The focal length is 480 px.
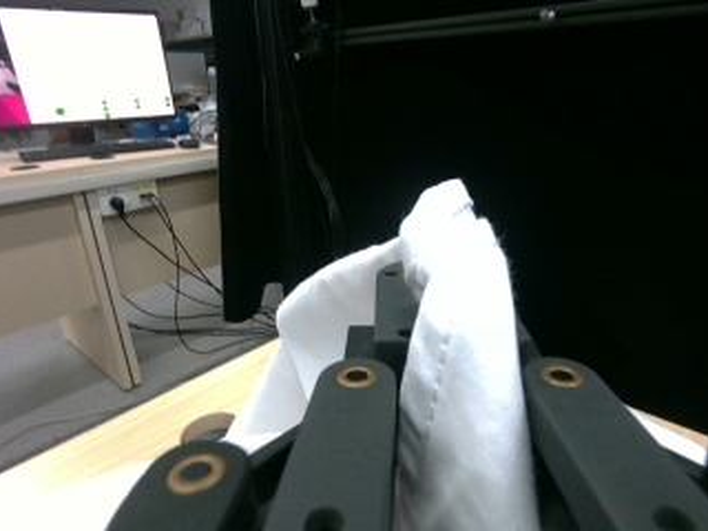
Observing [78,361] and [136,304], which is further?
[136,304]

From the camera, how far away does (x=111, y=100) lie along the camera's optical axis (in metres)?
1.735

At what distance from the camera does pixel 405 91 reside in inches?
45.88

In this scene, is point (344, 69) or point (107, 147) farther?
point (107, 147)

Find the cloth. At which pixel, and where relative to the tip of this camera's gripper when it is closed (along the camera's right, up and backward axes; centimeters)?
[456,366], offset (-0.3, -0.8, 4.0)

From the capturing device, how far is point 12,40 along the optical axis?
155.7cm

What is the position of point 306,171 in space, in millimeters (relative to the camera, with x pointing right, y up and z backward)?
(-136, 275, -1423)

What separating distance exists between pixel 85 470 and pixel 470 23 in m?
1.016

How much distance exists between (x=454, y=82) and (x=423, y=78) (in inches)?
3.30

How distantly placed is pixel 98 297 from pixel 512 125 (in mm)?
1309

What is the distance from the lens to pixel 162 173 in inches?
61.30

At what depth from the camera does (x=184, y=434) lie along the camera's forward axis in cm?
41.8

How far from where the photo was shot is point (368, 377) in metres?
0.074

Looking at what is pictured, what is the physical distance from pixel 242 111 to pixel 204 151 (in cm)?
36.6

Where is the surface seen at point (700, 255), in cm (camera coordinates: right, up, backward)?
(64.9, 1.9, -84.5)

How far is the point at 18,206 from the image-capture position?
1.331 metres

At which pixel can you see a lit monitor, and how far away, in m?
(51, 67), 1.623 m

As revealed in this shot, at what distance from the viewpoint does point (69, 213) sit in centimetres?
142.3

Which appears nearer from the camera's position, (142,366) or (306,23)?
(306,23)
